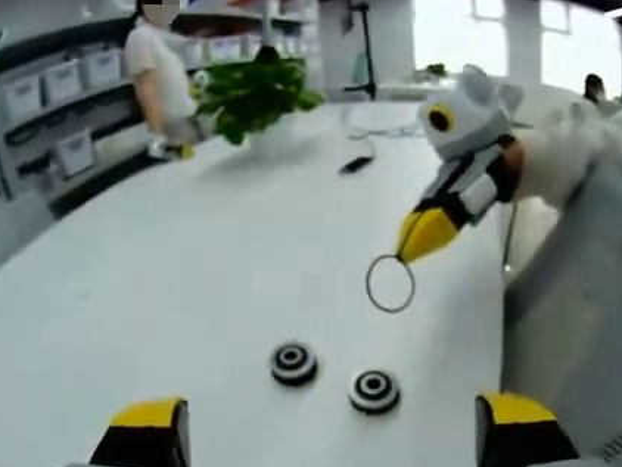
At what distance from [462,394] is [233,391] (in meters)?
0.209

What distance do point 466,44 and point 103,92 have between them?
4936 millimetres

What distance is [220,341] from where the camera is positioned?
0.320 m

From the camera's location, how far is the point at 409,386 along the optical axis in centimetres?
24.3

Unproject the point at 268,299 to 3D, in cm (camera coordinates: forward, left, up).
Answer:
(37.1, 5.1, -8.0)

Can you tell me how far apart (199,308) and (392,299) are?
0.775 feet

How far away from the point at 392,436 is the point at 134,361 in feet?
0.939

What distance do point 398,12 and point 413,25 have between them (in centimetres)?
34.2

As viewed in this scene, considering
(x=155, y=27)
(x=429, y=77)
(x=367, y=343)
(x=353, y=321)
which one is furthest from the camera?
(x=429, y=77)

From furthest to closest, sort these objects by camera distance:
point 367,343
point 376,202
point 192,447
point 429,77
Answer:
point 429,77 → point 376,202 → point 367,343 → point 192,447

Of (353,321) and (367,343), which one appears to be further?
(353,321)

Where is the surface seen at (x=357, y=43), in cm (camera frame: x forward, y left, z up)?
(455.5, -73.1, 321.9)

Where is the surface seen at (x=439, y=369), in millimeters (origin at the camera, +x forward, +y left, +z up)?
(253, -119, -124)

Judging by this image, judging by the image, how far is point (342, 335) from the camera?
30.8 cm

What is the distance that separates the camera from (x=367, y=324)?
0.315 m

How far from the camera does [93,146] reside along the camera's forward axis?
1.896 m

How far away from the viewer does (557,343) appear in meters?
0.214

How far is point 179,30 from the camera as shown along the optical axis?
240.8 cm

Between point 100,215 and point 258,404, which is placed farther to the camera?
point 100,215

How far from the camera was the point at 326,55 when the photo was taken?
482.1 cm

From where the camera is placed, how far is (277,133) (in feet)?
2.820

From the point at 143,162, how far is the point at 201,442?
288.2 cm
